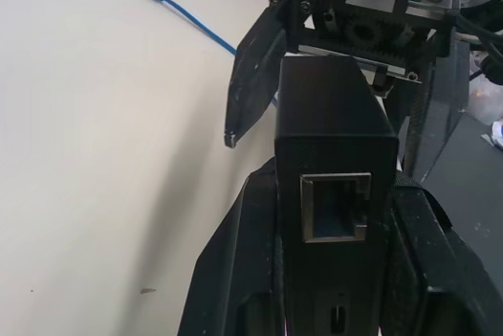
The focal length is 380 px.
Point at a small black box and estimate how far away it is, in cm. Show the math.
Position in the image: (336, 139)
Edge pixels: (279, 210), (386, 210)
Apparent span = 386 - 279 = 107 px
Real span ≈ 1.9 cm
Depth = focal length · real span / apparent span = 380 · 1.9 / 107 = 6.7 cm
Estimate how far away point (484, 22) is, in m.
0.25
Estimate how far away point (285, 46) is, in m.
0.15
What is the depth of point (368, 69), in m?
0.16
